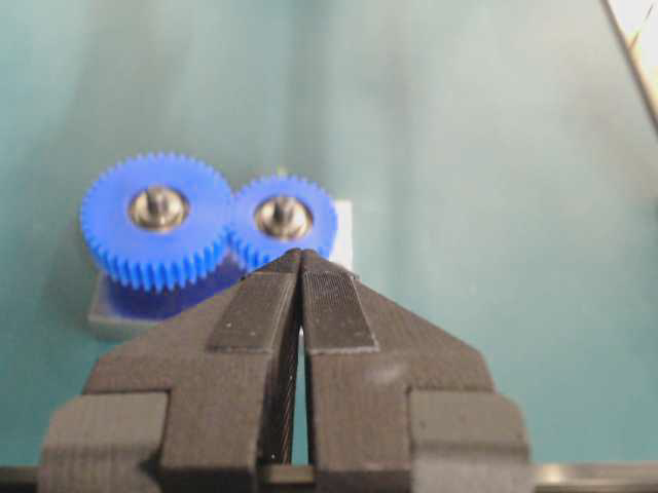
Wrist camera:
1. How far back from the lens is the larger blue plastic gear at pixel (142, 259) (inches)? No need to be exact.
13 in
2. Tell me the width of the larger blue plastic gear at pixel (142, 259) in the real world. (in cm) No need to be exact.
8 cm
